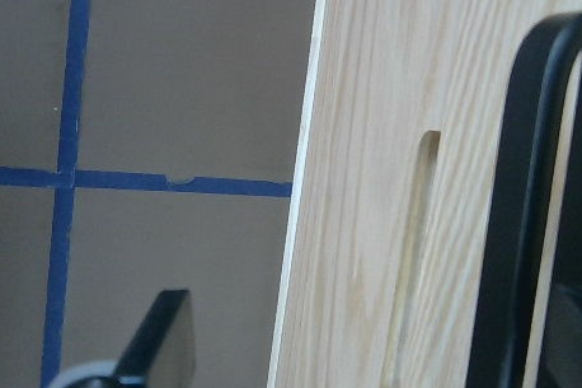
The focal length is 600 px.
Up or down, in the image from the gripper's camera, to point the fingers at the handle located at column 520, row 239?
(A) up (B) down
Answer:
A
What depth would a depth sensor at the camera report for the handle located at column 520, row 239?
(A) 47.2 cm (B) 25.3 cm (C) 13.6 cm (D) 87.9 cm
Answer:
C
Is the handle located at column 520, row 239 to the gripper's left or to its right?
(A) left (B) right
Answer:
B
